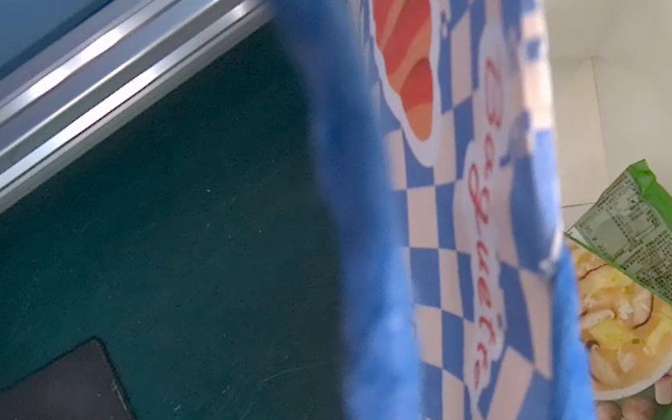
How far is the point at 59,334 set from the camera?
1.211 feet

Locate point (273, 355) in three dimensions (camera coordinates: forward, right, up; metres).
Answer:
(0.330, -0.034, -0.082)

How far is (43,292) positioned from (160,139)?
4.35 inches

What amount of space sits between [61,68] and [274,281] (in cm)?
14.3

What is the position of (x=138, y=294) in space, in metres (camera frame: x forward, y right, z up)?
(0.362, -0.113, -0.050)

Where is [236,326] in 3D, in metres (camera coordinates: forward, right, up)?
(0.340, -0.056, -0.066)

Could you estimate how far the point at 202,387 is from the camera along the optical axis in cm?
33.8

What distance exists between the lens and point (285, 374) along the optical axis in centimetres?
32.6

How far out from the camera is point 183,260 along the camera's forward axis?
35.9cm

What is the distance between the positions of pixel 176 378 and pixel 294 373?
7.0 cm

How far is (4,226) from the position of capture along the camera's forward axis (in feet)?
1.289

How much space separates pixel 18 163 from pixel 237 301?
0.129m

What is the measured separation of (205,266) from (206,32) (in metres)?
0.124

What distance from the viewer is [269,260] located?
343 millimetres

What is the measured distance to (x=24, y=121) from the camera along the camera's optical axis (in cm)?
32.9

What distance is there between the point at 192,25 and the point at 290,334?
165 millimetres

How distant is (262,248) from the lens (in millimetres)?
346

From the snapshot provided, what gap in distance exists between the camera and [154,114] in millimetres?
383

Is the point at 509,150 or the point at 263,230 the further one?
the point at 263,230
